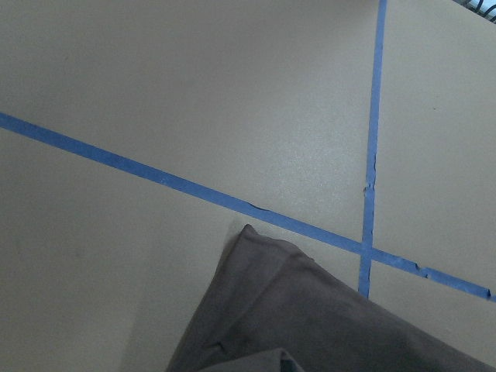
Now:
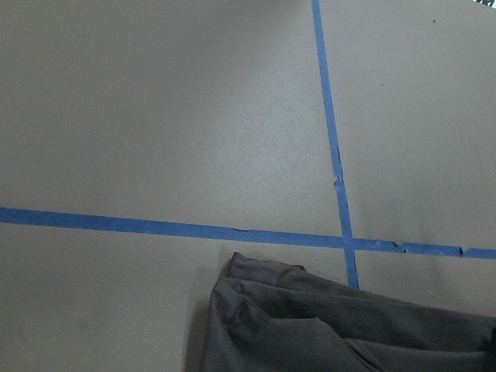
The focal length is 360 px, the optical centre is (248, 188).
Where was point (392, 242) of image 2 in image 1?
[414, 263]
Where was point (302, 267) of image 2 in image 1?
[313, 259]
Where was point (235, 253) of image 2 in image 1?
[247, 225]
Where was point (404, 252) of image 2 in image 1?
[425, 277]
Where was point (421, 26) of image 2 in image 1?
[486, 64]
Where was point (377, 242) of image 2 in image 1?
[398, 258]
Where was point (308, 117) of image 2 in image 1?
[351, 119]
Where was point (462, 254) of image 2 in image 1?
[489, 297]
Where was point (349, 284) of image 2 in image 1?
[359, 291]
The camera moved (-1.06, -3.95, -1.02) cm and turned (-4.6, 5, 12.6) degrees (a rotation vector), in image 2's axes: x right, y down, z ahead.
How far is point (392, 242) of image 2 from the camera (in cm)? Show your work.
Match in image 1: (414, 263)
Lens distortion: small
Without the rotation = (414, 263) rotated by (4.6, -5, -12.6) degrees = (385, 199)
Shift in y = 199 − 242 = -43 px
Pixels from centre = 199 − 188 = 11 px
Depth = (focal length × move down − pixels from centre × move ahead) / shift = (360 × (-3.95) − 11 × (-1.02)) / (-43) = (-1422 − (-11.22)) / (-43) = -1410.78 / (-43) = 32.8 cm
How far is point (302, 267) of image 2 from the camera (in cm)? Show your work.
Match in image 1: (313, 259)
Lens distortion: small
Without the rotation = (313, 259) rotated by (4.6, -5, -12.6) degrees = (291, 217)
Shift in y = 217 − 267 = -50 px
Pixels from centre = 217 − 188 = 29 px
Depth = (focal length × move down − pixels from centre × move ahead) / shift = (360 × (-3.95) − 29 × (-1.02)) / (-50) = (-1422 − (-29.58)) / (-50) = -1392.42 / (-50) = 27.8 cm
